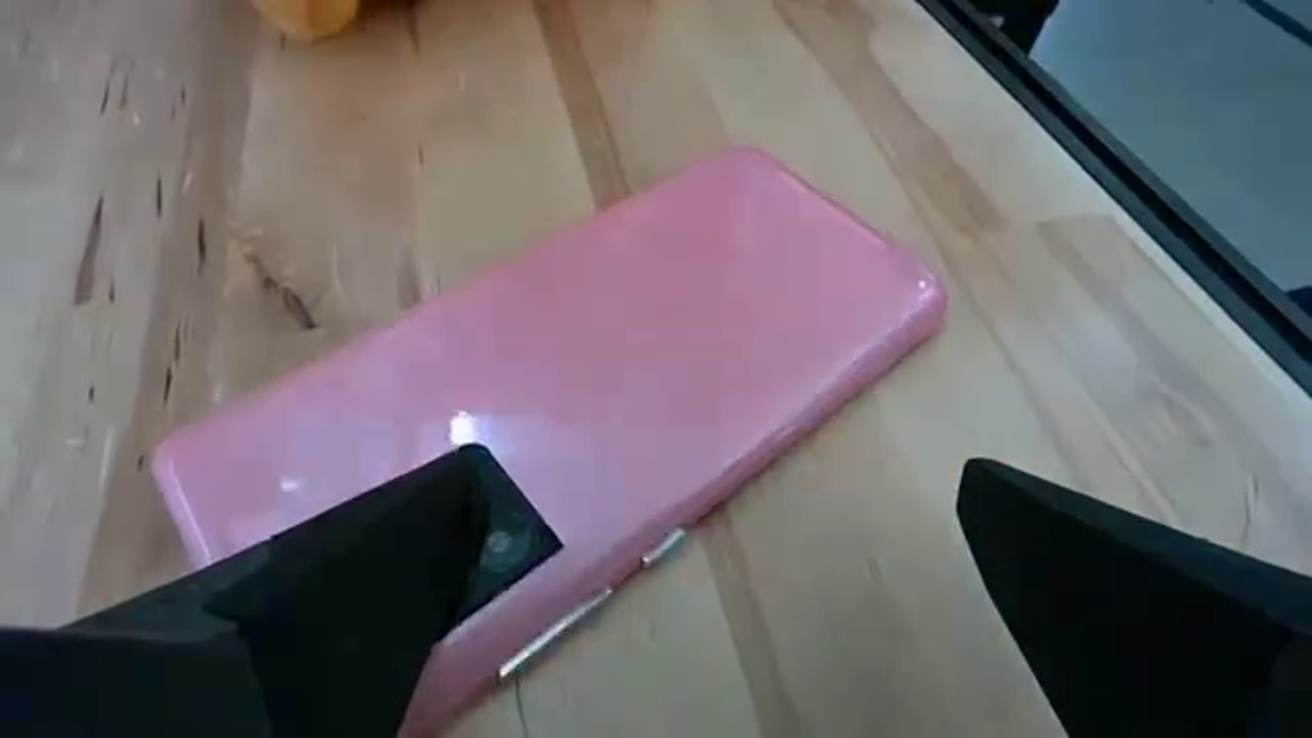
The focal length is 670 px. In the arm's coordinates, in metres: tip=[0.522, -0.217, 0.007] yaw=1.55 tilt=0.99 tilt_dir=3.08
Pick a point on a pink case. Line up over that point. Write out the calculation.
Pink case: pixel (652, 349)
Going straight down, the gripper lands at: (719, 503)
Gap right in the picture ≈ -0.012 m
Gap up in the picture ≈ 0.032 m
Picture right, in the arm's axes = (cos(yaw), sin(yaw)) = (cos(1.55), sin(1.55)) = (0.021, 1.000)
Picture up, in the arm's axes = (-sin(yaw), cos(yaw)) = (-1.000, 0.021)
Move = gap right · picture right + gap up · picture up = -0.012 · (0.021, 1.000) + 0.032 · (-1.000, 0.021) = (-0.032, -0.011) m
Target = tip + move = (0.522, -0.217) + (-0.032, -0.011) = (0.490, -0.228) m
Length of the move = √((-0.032)² + (-0.011)²) = 0.034 m
Lined up before moving (within 0.02 m)? 0.034 ≥ 0.02, so no
